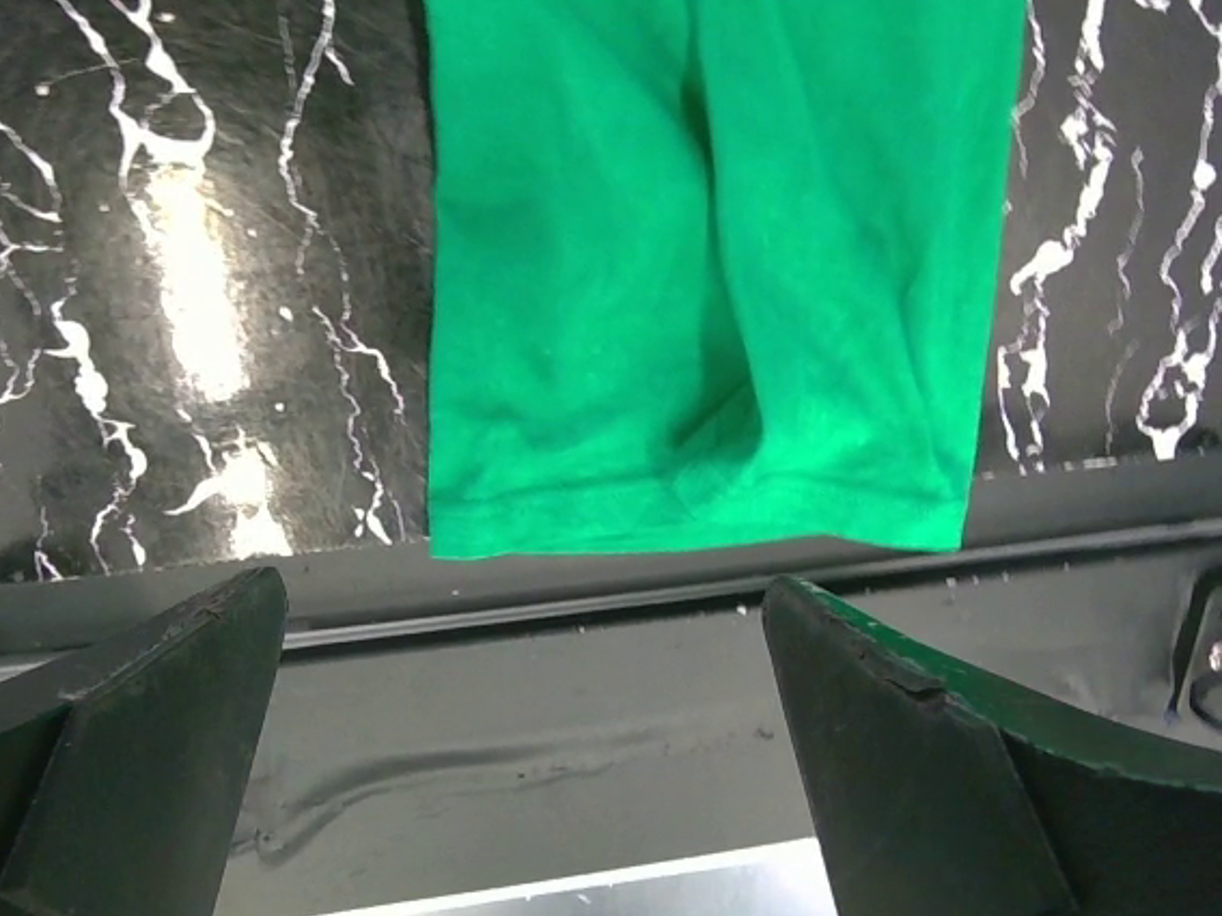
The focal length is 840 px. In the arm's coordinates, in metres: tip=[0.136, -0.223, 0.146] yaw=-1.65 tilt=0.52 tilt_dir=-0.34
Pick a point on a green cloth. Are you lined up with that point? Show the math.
Green cloth: pixel (720, 184)
Spot straight below the gripper: (469, 410)
Error right in the picture ≈ 0.070 m
Error up in the picture ≈ 0.070 m
Picture right, in the arm's axes = (cos(yaw), sin(yaw)) = (cos(-1.65), sin(-1.65)) = (-0.079, -0.997)
Picture up, in the arm's axes = (-sin(yaw), cos(yaw)) = (0.997, -0.079)
Move = error right * picture right + error up * picture up = 0.070 * (-0.079, -0.997) + 0.070 * (0.997, -0.079) = (0.064, -0.075) m
New position = tip + move = (0.136, -0.223) + (0.064, -0.075) = (0.200, -0.298) m
Length of the move = sqrt(0.064^2 + (-0.075)^2) = 0.099 m
Lined up (within 0.02 m)? 0.099 >= 0.02, so no
